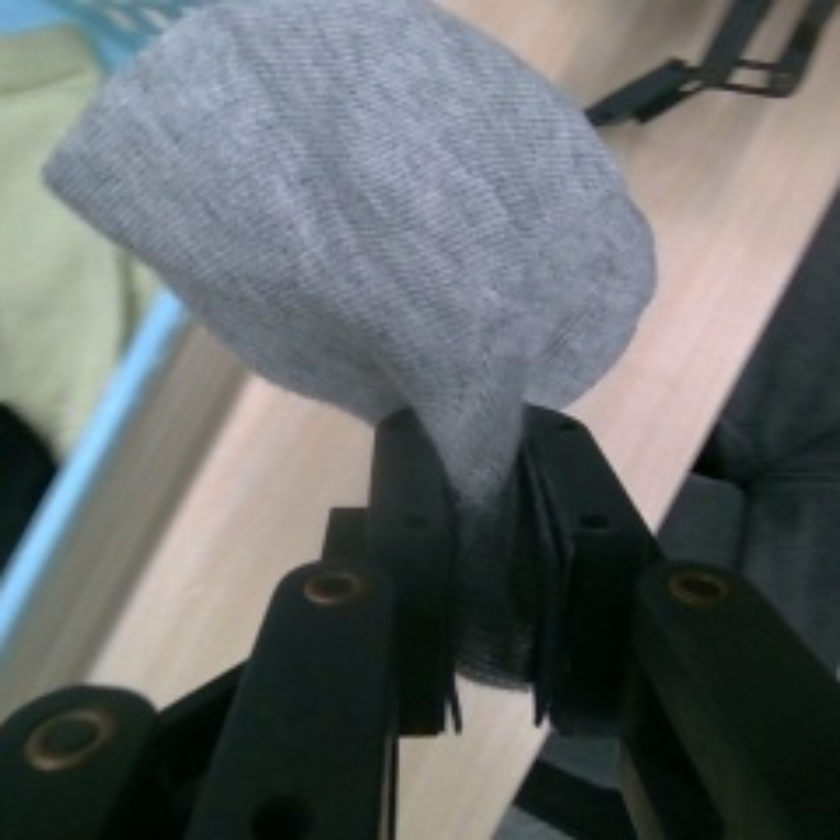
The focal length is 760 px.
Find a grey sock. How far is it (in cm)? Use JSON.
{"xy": [348, 173], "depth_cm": 9.3}
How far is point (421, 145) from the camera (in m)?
0.10
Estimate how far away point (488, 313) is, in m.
0.10
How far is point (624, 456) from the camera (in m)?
0.29
